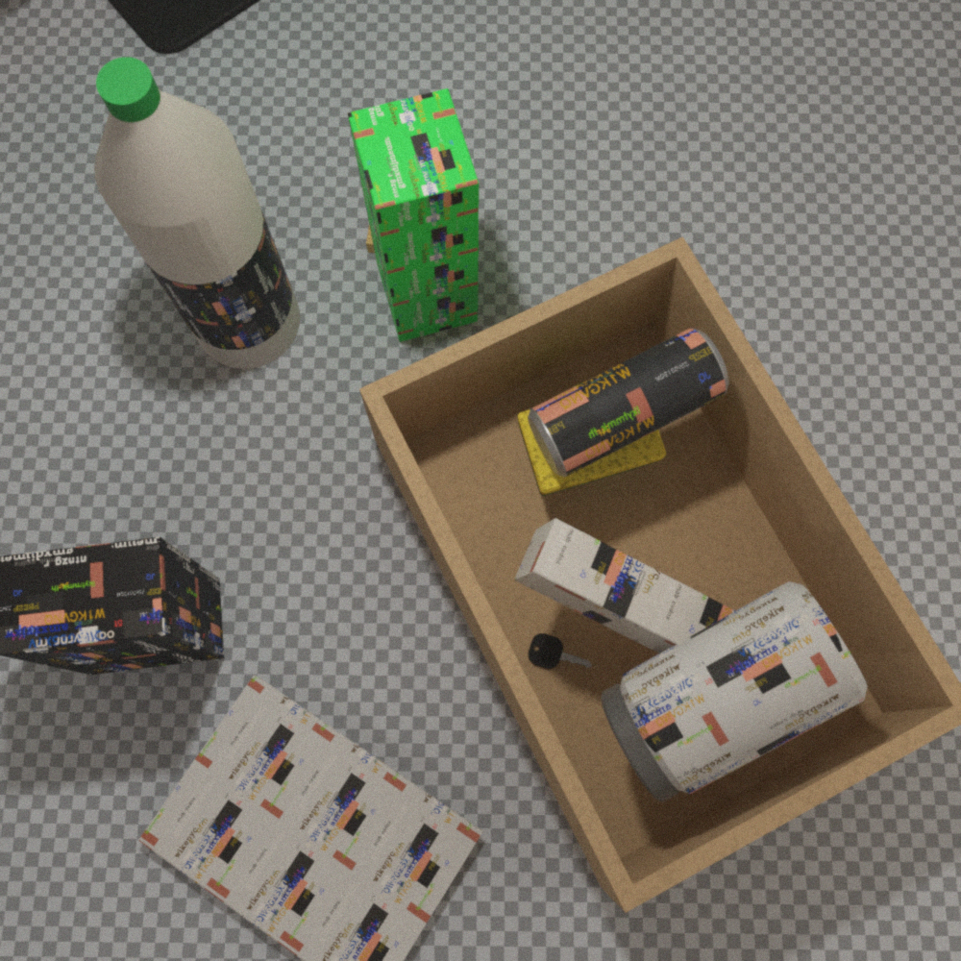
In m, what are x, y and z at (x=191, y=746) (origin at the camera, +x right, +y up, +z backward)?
(-0.216, -0.198, -0.759)

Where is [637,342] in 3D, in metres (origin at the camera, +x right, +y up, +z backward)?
(0.130, 0.114, -0.843)

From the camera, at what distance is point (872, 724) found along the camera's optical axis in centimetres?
74.2

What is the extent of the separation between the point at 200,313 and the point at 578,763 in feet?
1.413

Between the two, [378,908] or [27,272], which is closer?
[378,908]

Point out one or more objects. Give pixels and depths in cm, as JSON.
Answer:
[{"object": "book", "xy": [309, 834], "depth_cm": 73.0}, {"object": "box", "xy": [420, 210], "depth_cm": 65.6}]

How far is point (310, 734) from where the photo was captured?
2.454 feet

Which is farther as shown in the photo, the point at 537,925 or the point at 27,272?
the point at 27,272

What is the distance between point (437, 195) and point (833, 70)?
0.479 metres

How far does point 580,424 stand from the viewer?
2.240 ft

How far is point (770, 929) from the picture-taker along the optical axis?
0.728m

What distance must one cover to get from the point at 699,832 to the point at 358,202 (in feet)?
1.883

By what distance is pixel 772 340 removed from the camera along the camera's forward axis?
847 mm

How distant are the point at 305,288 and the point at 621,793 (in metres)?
0.478

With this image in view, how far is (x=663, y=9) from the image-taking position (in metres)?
0.933

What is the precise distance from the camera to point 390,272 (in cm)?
72.4

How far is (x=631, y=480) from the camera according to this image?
812 mm

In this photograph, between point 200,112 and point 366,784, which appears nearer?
point 200,112
